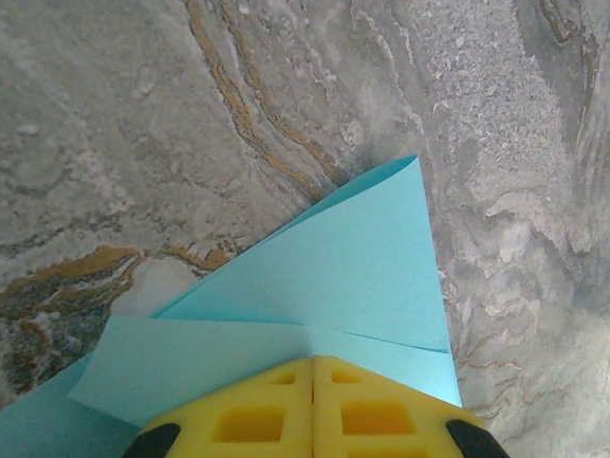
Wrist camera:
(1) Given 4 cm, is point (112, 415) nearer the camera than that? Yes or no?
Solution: No
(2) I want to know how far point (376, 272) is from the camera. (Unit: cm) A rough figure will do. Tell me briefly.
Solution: Maybe 10 cm.
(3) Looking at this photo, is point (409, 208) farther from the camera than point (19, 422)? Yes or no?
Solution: Yes
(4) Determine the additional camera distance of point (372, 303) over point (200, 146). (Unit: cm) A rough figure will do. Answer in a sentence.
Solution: My estimate is 3 cm.
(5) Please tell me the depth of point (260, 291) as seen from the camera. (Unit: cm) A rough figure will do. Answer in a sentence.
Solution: It's about 8 cm away.
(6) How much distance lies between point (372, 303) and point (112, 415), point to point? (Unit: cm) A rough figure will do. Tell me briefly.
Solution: approx 6 cm
